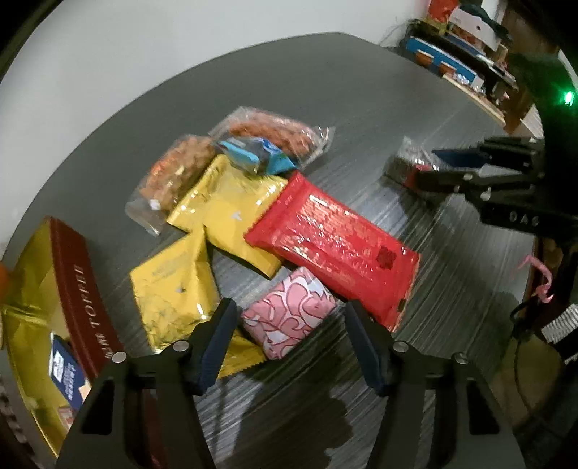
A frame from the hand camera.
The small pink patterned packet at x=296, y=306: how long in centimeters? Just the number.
4.8
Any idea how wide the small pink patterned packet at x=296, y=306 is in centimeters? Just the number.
3.1
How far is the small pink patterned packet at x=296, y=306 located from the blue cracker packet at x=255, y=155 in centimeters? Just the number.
9.2
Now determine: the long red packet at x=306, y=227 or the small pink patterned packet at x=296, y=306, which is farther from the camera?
long red packet
